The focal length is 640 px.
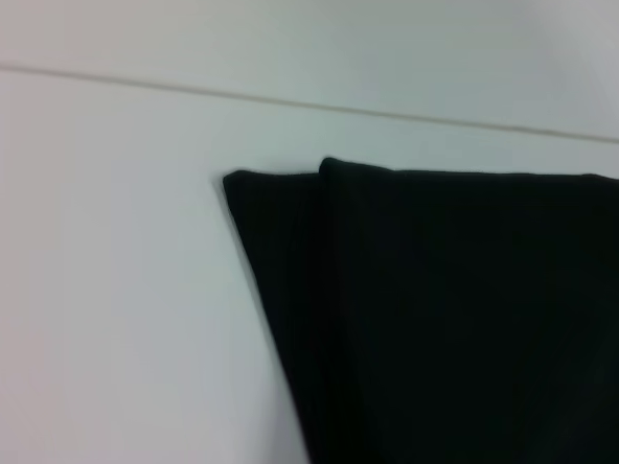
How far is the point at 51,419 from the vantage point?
0.695 ft

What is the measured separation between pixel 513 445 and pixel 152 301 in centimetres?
16.0

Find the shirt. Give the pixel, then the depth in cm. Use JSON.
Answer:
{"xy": [448, 328], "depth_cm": 29.2}

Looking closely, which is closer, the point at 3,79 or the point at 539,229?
the point at 3,79

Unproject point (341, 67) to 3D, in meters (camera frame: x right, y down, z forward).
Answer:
(0.020, -0.103, 0.401)

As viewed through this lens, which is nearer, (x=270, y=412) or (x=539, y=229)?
(x=270, y=412)

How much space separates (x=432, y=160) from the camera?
384 millimetres

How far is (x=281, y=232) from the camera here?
0.956ft

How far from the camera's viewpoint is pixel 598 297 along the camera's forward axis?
1.146 ft

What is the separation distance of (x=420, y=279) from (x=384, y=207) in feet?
0.146

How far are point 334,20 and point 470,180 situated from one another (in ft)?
0.489

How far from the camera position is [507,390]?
0.284 metres

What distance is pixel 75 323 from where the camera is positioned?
0.770ft

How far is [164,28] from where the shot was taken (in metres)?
0.354

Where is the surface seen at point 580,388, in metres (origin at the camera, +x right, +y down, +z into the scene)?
(0.128, 0.074, 0.303)

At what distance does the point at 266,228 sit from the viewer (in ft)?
0.952

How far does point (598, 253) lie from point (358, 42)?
0.202m

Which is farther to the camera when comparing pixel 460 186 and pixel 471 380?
pixel 460 186
